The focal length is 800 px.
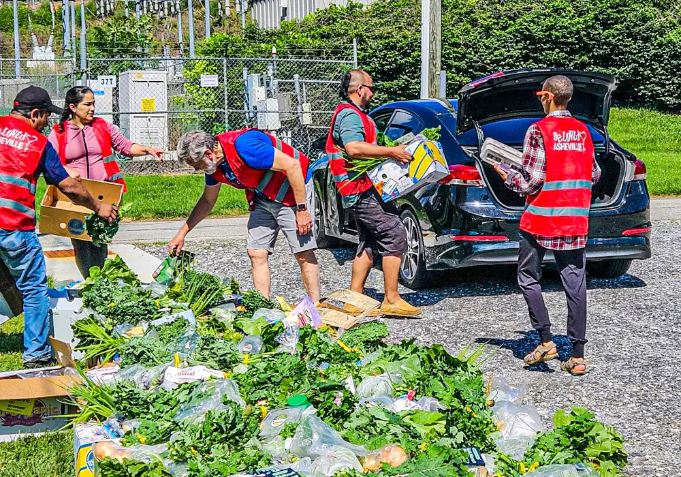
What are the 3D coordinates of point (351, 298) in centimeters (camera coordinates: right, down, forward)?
(7, 41, 553)

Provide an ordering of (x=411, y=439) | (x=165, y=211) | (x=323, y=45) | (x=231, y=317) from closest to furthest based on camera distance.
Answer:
1. (x=411, y=439)
2. (x=231, y=317)
3. (x=165, y=211)
4. (x=323, y=45)

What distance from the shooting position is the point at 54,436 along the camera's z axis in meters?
4.28

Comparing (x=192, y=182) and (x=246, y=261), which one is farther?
(x=192, y=182)

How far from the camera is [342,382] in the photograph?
3715 millimetres

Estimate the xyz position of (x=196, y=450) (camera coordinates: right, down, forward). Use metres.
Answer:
(-0.54, 0.80, 3.03)

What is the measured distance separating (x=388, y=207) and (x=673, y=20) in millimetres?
19196

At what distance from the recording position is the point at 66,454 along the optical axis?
4.15m

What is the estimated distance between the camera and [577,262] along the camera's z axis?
529 cm

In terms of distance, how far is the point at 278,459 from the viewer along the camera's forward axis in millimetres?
3107

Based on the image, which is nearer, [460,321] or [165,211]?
[460,321]

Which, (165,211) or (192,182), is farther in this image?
(192,182)

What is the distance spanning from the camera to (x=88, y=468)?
3.21 metres

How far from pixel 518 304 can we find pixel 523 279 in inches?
59.7

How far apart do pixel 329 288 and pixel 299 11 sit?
104 feet

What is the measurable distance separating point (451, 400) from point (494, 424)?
0.68ft

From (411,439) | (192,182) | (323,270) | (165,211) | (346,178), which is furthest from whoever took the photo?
(192,182)

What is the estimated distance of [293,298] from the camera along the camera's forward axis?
7195 millimetres

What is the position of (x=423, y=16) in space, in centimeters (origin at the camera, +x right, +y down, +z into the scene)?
(131, -348, 1260)

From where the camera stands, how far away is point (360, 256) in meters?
6.54

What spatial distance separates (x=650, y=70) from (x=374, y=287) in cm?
1752

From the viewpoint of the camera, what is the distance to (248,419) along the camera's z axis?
329 centimetres

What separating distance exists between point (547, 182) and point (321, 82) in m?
12.8
